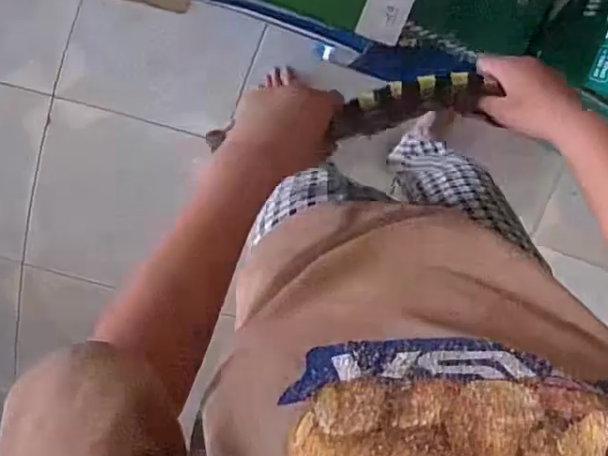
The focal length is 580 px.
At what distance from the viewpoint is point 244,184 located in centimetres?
39.9

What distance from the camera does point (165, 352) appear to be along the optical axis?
0.319 metres

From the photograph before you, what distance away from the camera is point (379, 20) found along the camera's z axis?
0.610m

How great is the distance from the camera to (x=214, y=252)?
0.377m

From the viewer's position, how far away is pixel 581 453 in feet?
0.569

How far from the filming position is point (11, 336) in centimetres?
128.4

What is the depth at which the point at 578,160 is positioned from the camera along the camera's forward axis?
17.12 inches
